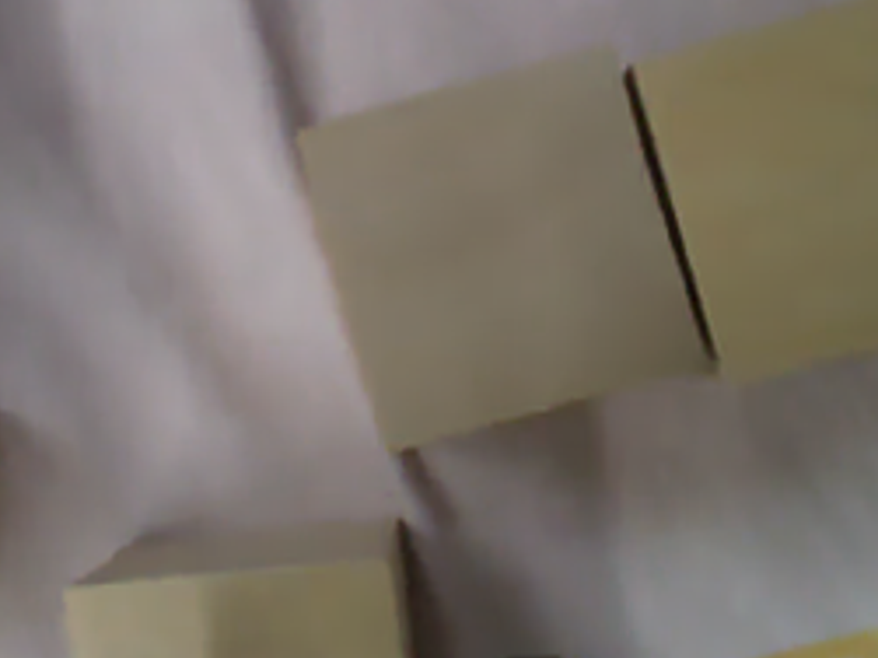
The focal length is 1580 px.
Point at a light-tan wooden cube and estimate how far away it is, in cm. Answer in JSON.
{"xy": [260, 614], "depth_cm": 27.5}
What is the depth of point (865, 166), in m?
0.273
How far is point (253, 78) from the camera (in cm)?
33.7
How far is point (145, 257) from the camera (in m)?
0.337
